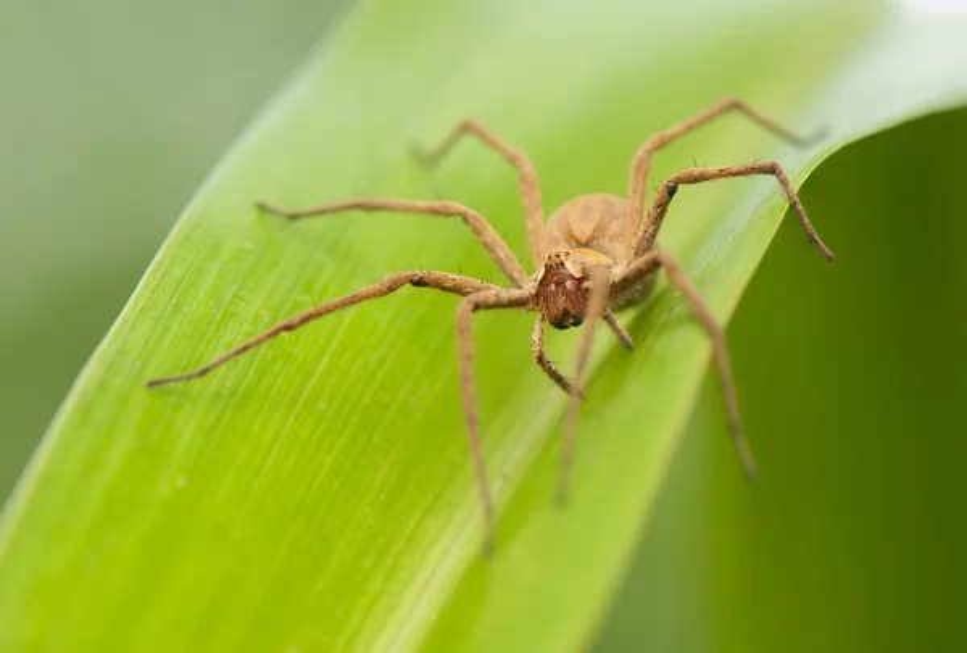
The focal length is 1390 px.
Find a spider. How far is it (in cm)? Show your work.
Pixel: (564, 278)
Endpoints: (149, 384), (801, 210)
Apparent size = sqrt((801 - 149)^2 + (384 - 210)^2) = 675 px
True size: about 4.0 cm
Distance from the camera = focal length * true size / apparent size = 1390 * 4.0 / 675 = 8.2 cm
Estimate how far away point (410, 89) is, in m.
0.09
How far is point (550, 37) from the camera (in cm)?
8.9
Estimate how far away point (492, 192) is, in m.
0.09
